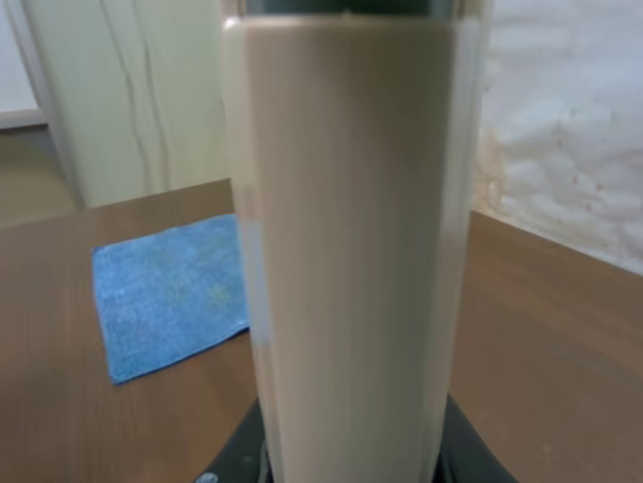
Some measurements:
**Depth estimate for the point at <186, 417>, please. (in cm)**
approximately 32.7 cm

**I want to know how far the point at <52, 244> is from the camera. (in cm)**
approximately 65.6 cm

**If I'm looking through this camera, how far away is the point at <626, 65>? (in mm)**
approximately 405 mm

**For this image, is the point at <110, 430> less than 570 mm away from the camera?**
yes

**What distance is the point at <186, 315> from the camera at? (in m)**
approximately 0.444 m

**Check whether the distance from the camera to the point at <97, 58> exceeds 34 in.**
yes

